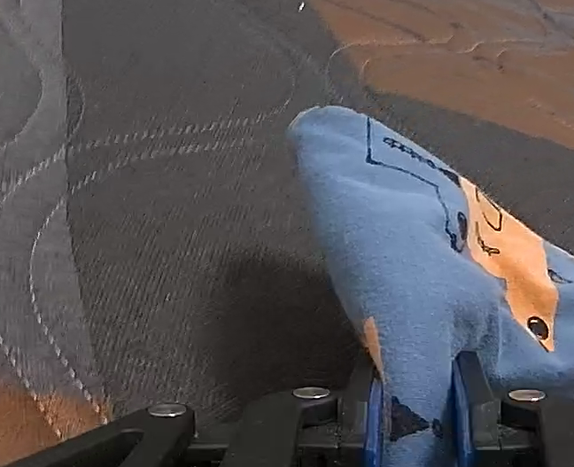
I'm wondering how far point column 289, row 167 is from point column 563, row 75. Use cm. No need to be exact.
37cm.

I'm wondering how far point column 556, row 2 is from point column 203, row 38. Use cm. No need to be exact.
61cm.

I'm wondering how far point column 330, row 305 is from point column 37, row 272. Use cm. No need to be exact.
12cm.

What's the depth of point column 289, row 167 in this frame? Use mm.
342mm.

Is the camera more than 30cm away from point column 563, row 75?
Yes.

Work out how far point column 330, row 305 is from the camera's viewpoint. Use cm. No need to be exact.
27cm.

